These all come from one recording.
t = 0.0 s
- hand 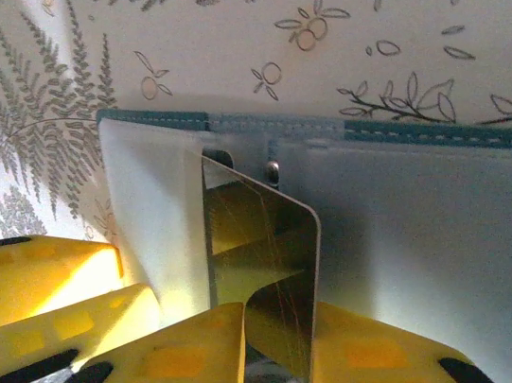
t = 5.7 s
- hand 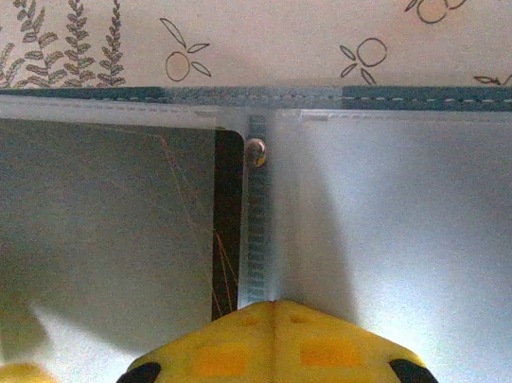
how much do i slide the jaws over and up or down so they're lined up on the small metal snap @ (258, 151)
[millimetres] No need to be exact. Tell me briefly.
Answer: About 4 millimetres to the left and 43 millimetres up.
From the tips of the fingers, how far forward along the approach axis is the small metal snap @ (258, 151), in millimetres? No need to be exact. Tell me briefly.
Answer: 7 millimetres from the fingertips.
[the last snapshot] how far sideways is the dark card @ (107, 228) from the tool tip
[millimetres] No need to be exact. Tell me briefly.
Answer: About 46 millimetres to the left, I think.
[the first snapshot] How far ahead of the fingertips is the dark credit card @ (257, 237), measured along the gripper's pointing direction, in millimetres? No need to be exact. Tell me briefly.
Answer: 12 millimetres ahead.
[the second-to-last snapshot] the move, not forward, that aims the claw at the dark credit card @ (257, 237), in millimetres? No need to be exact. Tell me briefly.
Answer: The offset is 4 millimetres to the left and 17 millimetres up.
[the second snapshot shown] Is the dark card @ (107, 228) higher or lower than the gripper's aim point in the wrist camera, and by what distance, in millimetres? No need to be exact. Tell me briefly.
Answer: Go 16 millimetres up.
